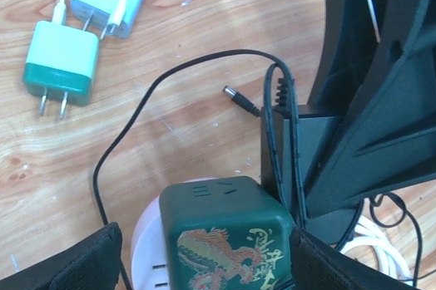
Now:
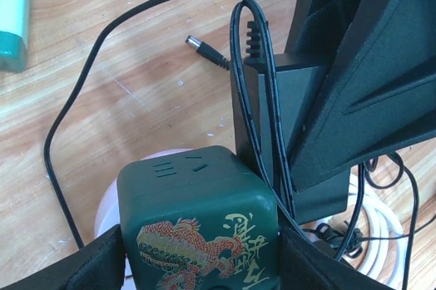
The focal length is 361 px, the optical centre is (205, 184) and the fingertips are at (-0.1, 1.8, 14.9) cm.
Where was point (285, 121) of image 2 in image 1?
[304, 158]
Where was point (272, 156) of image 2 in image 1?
[291, 186]
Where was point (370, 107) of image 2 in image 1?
[375, 152]
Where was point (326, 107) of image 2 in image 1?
[338, 149]
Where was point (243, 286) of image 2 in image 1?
out of view
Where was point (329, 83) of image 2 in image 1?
[341, 130]
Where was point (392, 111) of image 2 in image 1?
[393, 157]
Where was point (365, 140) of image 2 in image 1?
[370, 179]
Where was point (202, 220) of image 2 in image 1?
[231, 230]
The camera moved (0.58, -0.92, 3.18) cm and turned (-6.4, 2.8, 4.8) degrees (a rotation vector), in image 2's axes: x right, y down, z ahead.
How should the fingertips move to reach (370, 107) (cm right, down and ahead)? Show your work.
In image 1: (375, 152)
Lens distortion: small
Without the rotation = (375, 152) rotated by (6.4, -2.8, -4.8) degrees = (352, 98)
Disparity in x = 352 − 370 = -18 px
Pixels from centre = 352 − 205 = 147 px
Depth = (focal length × move right − pixels from centre × move ahead) ÷ disparity = (361 × 0.58 − 147 × 3.18) ÷ (-18) = (209.38 − 467.46) ÷ (-18) = -258.08 ÷ (-18) = 14.3 cm
Right of the camera = (x − centre x) × depth ÷ focal length = (370 − 205) × 14.3 ÷ 361 = 6.5 cm
Down from the camera = (y − centre y) × depth ÷ focal length = (107 − 184) × 14.3 ÷ 361 = -3.1 cm
From the fingertips = (right, down, depth) − fingertips = (6.5, -3.1, 14.3) − (-0.1, 1.8, 14.9) = (6.6, -4.9, -0.6) cm
Between the fingers? no
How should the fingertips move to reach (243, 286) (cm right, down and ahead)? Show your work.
In image 1: out of view, so can't triangulate
Depth ≈ 13.3 cm
Right of the camera = (x − centre x) × depth ÷ focal length = (243 − 205) × 13.3 ÷ 361 = 1.4 cm
Down from the camera = (y − centre y) × depth ÷ focal length = (286 − 184) × 13.3 ÷ 361 = 3.8 cm
From the fingertips = (right, down, depth) − fingertips = (1.4, 3.8, 13.3) − (-0.1, 1.8, 14.9) = (1.5, 2.0, -1.6) cm
Between the fingers? yes
